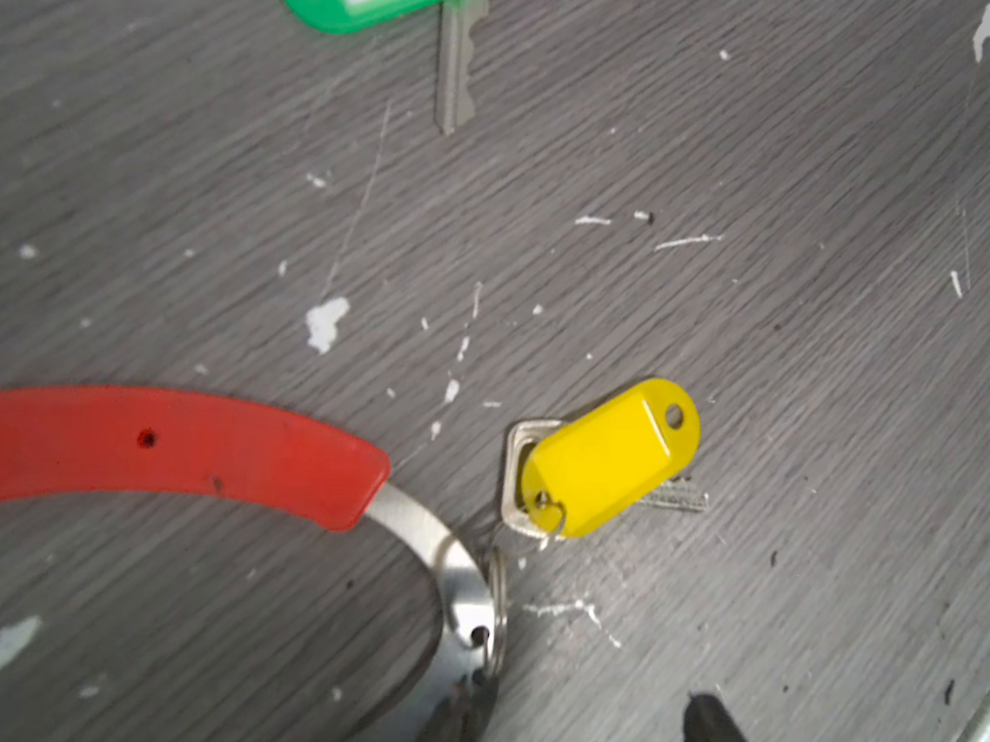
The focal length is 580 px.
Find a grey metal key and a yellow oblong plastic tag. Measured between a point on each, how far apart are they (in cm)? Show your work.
Grey metal key: pixel (463, 11), depth ≈ 13.3 cm
Yellow oblong plastic tag: pixel (614, 453), depth ≈ 13.6 cm
Gap across the image ≈ 10.0 cm
Depth gap = 13.6 − 13.3 = 0.3 cm
Straight-line distance = √(gap across the image² + depth gap²) = √(10.0² + 0.3²) = 10.0 cm
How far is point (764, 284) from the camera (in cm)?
15.9
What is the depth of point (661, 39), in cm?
15.2
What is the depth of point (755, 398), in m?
0.16
